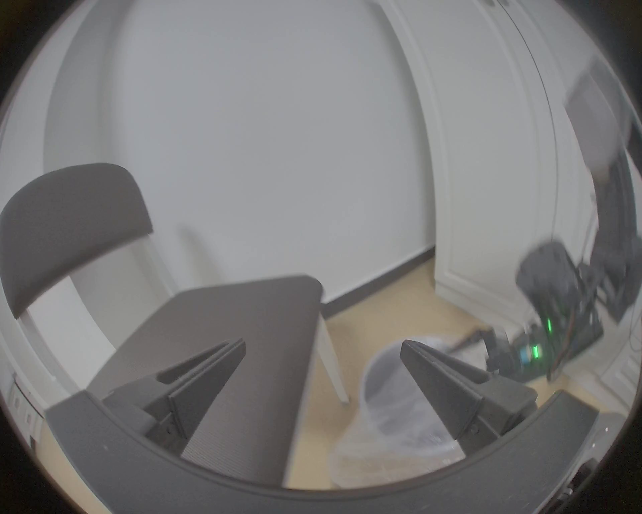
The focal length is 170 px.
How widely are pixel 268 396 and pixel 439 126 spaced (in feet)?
2.373

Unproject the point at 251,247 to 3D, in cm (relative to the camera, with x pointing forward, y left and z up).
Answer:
(56.0, 24.0, 3.3)

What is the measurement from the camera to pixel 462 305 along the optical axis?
22.69 inches

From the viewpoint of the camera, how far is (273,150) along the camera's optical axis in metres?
0.488

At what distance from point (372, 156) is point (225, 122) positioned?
0.539 metres

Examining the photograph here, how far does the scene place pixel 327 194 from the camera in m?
0.601

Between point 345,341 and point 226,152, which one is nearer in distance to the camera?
point 226,152

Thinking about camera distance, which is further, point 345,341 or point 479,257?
point 345,341

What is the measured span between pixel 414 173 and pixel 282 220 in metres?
0.651

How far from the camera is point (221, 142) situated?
16.56 inches

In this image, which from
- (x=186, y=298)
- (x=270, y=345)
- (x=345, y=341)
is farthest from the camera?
(x=345, y=341)

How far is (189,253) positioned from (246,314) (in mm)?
454

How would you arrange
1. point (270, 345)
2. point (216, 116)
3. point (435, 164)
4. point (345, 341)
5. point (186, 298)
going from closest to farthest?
point (270, 345), point (186, 298), point (216, 116), point (435, 164), point (345, 341)

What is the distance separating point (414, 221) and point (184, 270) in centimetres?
100.7

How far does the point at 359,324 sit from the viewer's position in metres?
0.689

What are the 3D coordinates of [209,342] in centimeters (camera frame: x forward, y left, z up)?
(16.7, 13.2, -9.9)

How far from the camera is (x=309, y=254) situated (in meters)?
0.647

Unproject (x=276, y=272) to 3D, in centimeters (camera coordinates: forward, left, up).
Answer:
(62.1, 16.7, -5.6)

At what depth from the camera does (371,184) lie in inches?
25.68

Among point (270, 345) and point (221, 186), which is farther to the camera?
point (221, 186)

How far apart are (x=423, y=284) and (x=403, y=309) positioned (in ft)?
0.686

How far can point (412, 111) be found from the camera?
603mm

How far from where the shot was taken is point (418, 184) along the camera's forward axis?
74.2cm
